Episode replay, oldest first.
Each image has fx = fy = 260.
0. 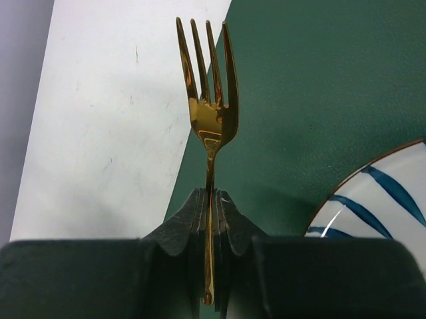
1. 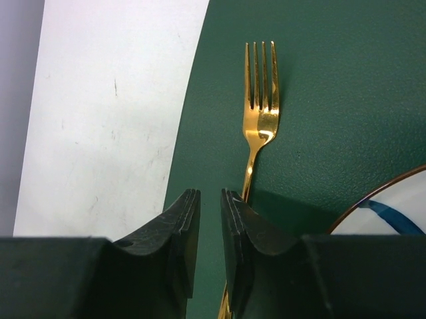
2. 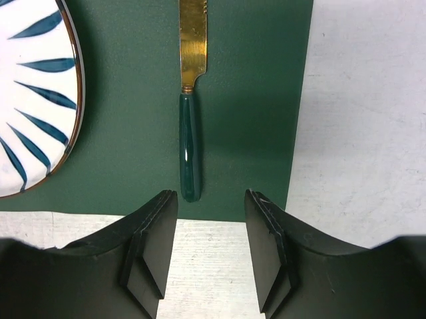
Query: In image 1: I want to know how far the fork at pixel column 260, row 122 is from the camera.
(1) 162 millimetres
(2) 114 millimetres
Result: 1
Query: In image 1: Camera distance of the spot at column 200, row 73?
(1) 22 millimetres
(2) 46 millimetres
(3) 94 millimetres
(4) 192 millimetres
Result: 4
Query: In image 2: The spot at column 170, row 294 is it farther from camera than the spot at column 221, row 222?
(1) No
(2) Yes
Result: 2
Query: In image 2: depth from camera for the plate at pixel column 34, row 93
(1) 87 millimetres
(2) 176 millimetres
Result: 2
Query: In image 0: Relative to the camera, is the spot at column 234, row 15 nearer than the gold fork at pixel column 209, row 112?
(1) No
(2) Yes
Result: 1
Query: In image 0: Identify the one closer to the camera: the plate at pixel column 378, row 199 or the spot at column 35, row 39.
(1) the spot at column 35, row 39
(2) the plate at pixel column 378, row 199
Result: 2
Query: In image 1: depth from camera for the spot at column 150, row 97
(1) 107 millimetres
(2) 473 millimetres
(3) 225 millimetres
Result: 3
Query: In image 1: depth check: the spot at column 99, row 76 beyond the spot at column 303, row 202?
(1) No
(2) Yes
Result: 2
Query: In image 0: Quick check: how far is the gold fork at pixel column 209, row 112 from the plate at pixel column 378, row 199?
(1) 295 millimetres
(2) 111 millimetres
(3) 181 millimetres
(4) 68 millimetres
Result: 2
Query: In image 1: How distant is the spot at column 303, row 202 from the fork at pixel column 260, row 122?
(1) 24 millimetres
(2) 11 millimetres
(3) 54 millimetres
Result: 3
